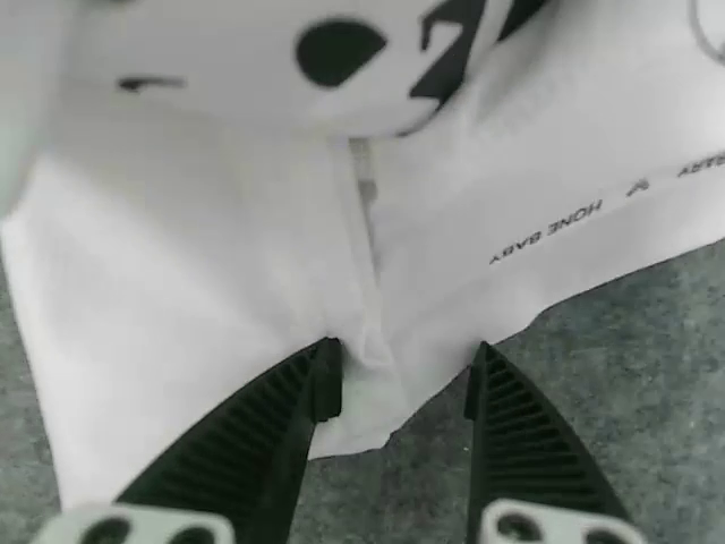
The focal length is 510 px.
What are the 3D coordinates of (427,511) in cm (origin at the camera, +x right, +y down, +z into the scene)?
(1.4, 6.1, 13.0)

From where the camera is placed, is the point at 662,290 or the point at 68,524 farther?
the point at 662,290

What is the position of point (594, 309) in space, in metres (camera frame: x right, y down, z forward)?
(0.051, 0.009, 0.118)

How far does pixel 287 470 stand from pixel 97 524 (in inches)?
1.33

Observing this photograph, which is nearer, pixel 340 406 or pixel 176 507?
pixel 176 507

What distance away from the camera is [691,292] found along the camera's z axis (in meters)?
0.118

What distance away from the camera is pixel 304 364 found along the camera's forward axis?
116 millimetres

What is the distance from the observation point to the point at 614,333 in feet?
0.391

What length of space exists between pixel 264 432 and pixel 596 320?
7.8 cm

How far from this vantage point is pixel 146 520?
0.072m

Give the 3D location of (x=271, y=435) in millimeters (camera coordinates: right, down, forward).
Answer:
(-19, 31, 96)

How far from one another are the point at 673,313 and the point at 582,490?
0.057 m

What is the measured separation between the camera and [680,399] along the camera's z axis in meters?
0.124

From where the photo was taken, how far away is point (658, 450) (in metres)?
0.126

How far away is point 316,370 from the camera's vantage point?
11.5cm

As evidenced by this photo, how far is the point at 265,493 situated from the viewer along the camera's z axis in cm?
8.5

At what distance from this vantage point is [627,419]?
0.124 meters

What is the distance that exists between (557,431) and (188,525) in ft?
0.212

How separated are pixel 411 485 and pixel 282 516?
0.148 feet

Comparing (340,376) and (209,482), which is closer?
(209,482)

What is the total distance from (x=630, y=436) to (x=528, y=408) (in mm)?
43
